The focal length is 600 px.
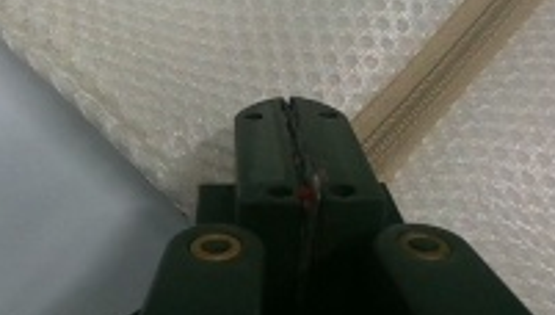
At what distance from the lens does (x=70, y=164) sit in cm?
11.1

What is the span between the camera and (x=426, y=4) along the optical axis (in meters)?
0.12

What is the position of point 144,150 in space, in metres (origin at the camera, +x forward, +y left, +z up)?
(0.105, 0.024, 0.001)

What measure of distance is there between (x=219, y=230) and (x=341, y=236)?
0.052ft

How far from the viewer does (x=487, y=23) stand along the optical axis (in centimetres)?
12.9

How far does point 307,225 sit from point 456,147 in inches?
1.85

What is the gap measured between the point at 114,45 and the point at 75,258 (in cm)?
4.0

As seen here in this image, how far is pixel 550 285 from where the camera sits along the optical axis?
0.348 ft

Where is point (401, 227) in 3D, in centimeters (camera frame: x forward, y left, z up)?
(7.6, -1.5, -0.9)

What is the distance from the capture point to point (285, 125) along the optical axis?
94mm

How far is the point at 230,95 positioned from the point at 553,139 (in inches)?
2.44

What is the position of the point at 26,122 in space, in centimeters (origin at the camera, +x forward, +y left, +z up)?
(11.3, 4.9, 0.7)

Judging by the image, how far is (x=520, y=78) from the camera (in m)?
0.13

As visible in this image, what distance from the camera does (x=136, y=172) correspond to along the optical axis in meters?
0.11

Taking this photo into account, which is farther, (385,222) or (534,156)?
(534,156)

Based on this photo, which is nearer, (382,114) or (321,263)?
(321,263)

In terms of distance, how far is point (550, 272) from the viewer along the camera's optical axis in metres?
0.11

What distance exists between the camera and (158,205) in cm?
10.3

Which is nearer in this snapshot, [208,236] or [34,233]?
[208,236]

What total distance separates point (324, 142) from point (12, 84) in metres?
0.07

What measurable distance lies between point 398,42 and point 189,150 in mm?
47
